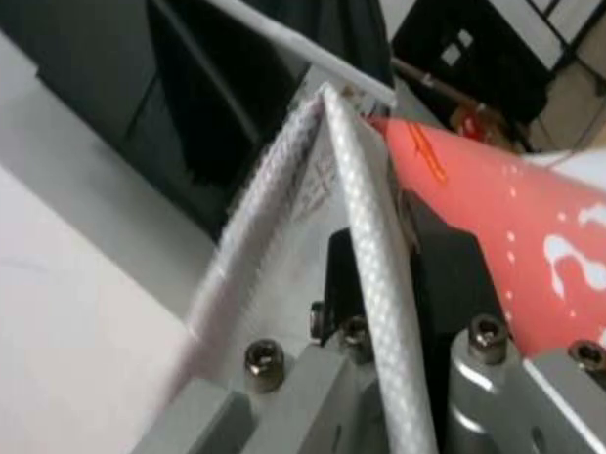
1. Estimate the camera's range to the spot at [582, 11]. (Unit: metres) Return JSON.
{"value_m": 2.36}
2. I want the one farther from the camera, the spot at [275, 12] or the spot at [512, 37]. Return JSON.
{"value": "spot at [512, 37]"}
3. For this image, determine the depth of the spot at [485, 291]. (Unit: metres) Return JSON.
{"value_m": 0.11}
